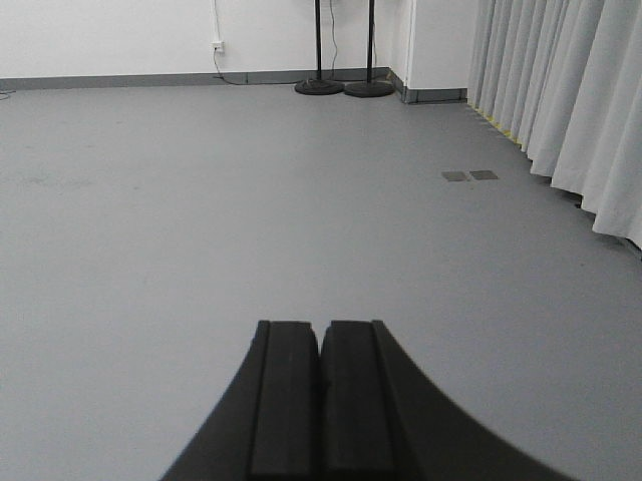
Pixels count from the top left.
### What is the Euclidean distance between the spot at <50, 246> and the spot at <441, 93>? [m]
2.61 m.

### Can you estimate how far the spot at <465, 51> is from the spot at <110, 131>? [m]
2.32 m.

### How far does the camera sit from the spot at <440, 308>? [m]
1.50 m.

### From where this photo was taken, how far away is the spot at <110, 131>? [m]
3.06 m.

### At what distance from the camera does the spot at <96, 200> appear? [m]
2.22 m.

